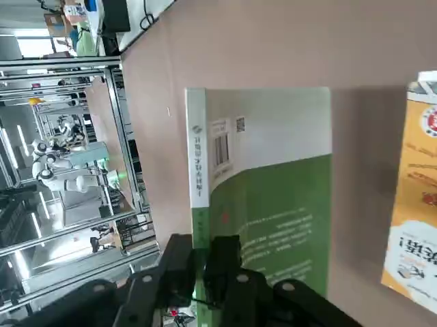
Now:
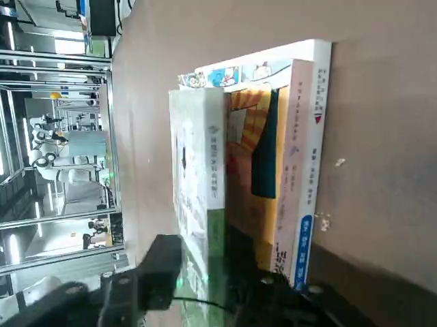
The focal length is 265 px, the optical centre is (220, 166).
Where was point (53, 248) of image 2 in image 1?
[59, 256]
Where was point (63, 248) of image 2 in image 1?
[70, 254]
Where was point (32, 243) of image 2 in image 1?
[36, 254]
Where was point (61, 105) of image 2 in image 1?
[40, 109]
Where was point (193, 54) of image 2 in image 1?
[381, 56]
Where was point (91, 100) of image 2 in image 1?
[73, 100]
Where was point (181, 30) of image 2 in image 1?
[343, 29]
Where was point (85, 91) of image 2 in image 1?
[66, 93]
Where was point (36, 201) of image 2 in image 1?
[32, 212]
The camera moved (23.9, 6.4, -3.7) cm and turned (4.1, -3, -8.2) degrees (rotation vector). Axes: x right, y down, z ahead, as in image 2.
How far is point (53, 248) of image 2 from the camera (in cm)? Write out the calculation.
In image 1: (59, 256)
Lens distortion: small
Without the rotation = (59, 256) rotated by (-4.1, 3, 8.2) degrees = (62, 251)
Parallax in x = 62 - 53 = 9 px, too small to triangulate
Depth ≈ 565.3 cm
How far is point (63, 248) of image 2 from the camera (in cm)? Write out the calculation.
In image 1: (70, 254)
Lens distortion: small
Without the rotation = (70, 254) rotated by (-4.1, 3, 8.2) degrees = (72, 251)
Parallax in x = 72 - 63 = 9 px, too small to triangulate
Depth ≈ 566.3 cm
